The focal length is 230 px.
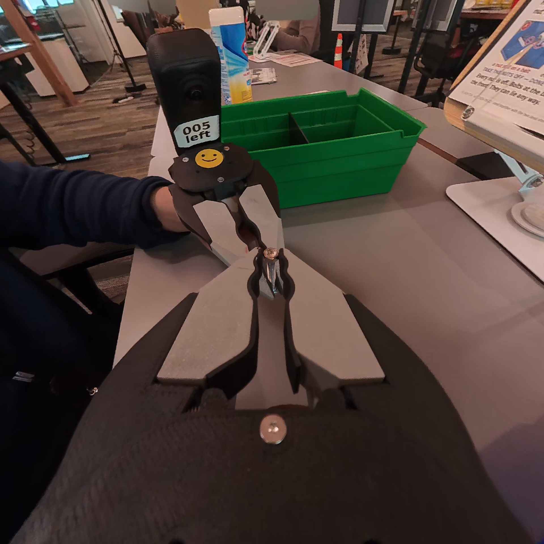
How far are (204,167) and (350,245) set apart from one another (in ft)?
0.690

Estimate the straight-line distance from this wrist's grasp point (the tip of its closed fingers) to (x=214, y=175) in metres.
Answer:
0.101

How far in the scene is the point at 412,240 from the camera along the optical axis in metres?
0.313

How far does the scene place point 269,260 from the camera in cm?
15.1

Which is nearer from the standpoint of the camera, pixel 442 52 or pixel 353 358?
pixel 353 358

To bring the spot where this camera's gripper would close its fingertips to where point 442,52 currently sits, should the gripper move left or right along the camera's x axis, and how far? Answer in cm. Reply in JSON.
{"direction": "right", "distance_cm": 149.3}

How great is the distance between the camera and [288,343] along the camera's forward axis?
75mm

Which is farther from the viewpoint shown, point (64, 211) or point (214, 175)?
point (64, 211)

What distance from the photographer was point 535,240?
0.958 feet

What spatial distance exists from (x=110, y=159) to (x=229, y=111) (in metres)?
2.645

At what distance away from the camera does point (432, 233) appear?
0.319 meters

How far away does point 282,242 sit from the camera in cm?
18.6

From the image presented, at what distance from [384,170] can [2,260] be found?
0.500 metres

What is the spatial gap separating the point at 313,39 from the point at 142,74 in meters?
4.840

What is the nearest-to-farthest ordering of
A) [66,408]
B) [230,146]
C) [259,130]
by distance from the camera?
[230,146], [66,408], [259,130]

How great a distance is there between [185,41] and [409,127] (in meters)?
0.321

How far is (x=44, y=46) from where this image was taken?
3474 mm

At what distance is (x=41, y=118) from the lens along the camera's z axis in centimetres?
338.8

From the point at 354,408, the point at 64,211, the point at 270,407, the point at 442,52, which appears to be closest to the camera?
the point at 354,408

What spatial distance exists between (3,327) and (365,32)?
151.7 centimetres

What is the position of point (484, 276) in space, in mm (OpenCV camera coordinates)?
(249, 5, 269)

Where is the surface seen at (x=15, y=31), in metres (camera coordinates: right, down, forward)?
(-3.670, -3.435, 3.265)

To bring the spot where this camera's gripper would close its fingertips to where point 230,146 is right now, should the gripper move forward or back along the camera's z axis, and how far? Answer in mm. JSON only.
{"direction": "forward", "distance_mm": 68}

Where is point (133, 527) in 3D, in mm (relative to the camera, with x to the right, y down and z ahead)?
(-23, 42, 37)

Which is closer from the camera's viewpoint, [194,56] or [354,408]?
[354,408]

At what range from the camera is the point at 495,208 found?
33.8 centimetres

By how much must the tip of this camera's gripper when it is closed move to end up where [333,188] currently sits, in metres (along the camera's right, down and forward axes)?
(0.097, -0.117, 0.206)
